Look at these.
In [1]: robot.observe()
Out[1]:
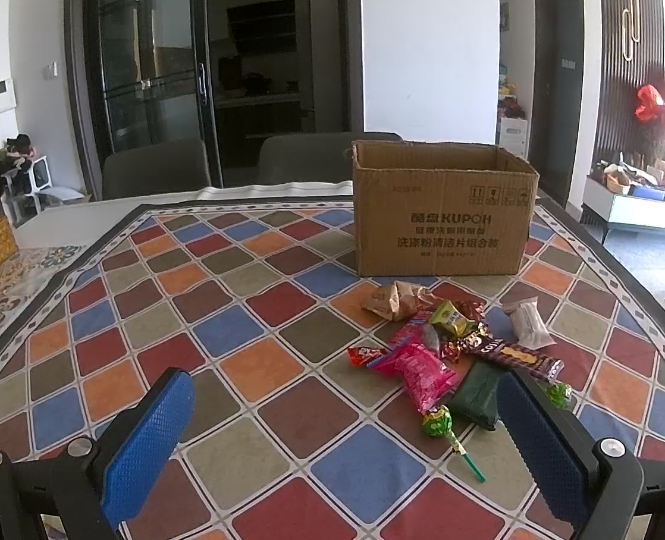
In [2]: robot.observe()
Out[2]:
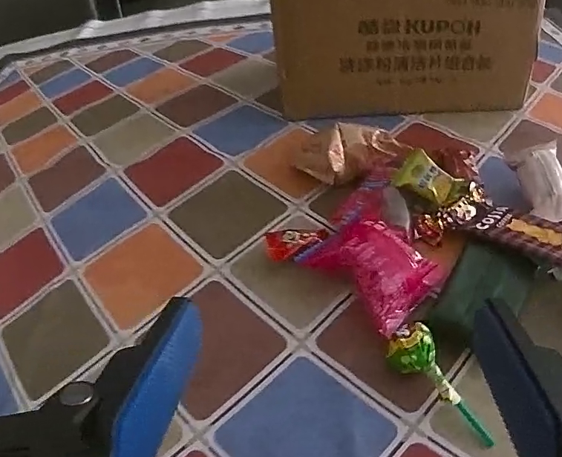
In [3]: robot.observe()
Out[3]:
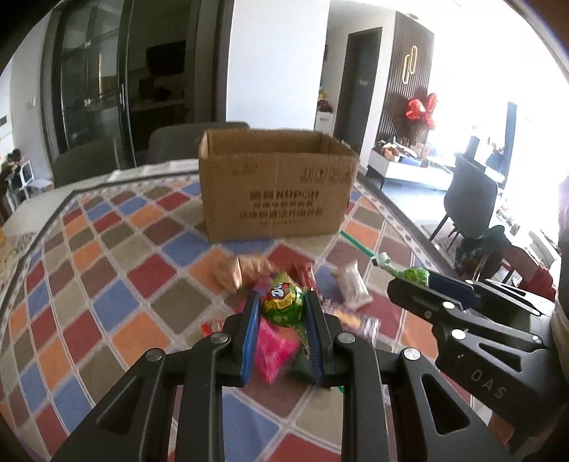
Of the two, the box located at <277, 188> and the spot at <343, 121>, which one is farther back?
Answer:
The spot at <343, 121>.
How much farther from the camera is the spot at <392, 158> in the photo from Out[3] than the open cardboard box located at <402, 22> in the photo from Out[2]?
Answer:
1.67 m.
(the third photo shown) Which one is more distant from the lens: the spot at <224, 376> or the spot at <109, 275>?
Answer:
The spot at <109, 275>.
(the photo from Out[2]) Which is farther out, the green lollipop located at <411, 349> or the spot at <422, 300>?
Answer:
The spot at <422, 300>.
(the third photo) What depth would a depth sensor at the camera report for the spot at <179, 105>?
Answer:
Around 2.43 m.
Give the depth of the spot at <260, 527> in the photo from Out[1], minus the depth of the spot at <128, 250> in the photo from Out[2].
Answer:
-0.10 m.
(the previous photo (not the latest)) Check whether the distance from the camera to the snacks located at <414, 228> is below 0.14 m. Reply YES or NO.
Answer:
NO.
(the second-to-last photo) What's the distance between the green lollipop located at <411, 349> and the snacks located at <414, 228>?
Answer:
Around 0.10 m.
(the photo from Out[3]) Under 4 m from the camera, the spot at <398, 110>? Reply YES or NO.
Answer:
YES.
